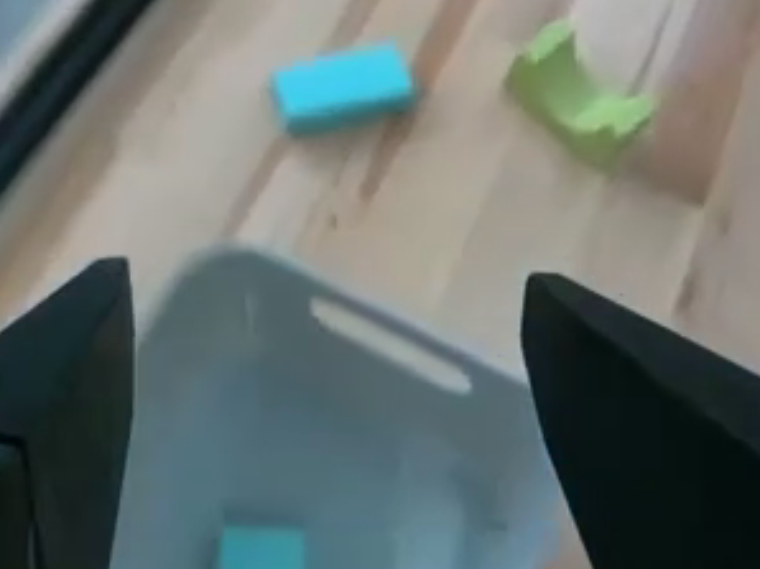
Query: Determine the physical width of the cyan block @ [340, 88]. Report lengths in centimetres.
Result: Approximately 3.3 centimetres.
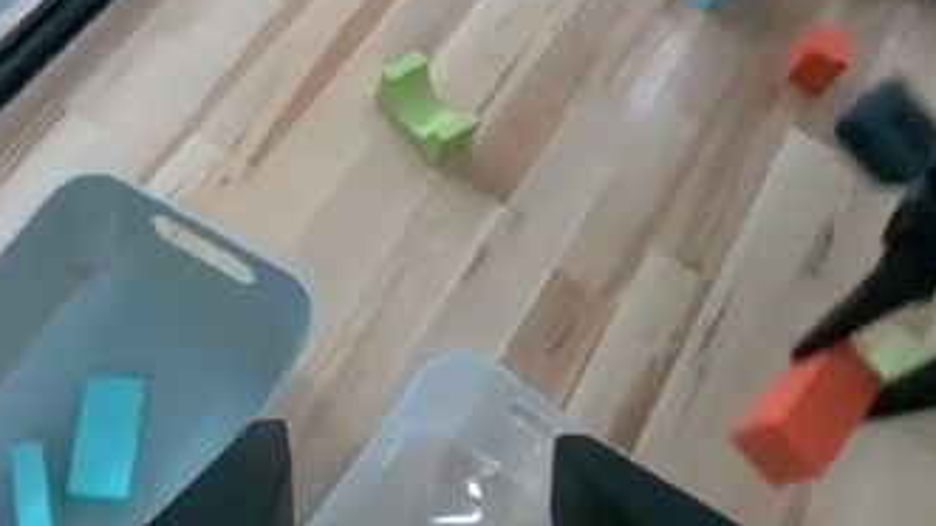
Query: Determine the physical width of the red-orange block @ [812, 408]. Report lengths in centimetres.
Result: Approximately 3.5 centimetres.
